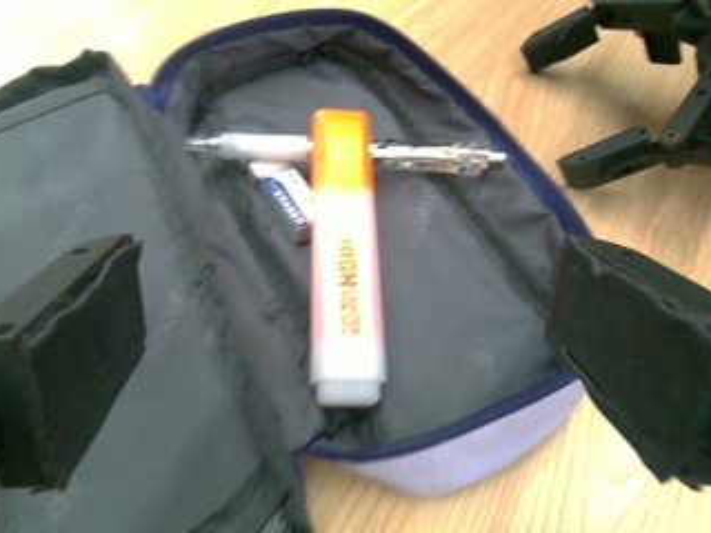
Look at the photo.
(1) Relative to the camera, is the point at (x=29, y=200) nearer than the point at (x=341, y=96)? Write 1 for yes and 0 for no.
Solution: 1
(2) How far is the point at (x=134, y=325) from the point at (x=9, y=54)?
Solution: 24.6 centimeters.
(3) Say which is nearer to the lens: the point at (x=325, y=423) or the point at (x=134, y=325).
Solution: The point at (x=134, y=325).
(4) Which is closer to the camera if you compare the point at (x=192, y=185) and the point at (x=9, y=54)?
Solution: The point at (x=192, y=185).
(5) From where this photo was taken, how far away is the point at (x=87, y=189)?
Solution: 17.3 centimeters.
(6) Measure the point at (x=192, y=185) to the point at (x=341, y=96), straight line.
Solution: 9.6 centimeters.
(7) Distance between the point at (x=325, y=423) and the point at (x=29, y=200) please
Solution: 13.7 centimeters.
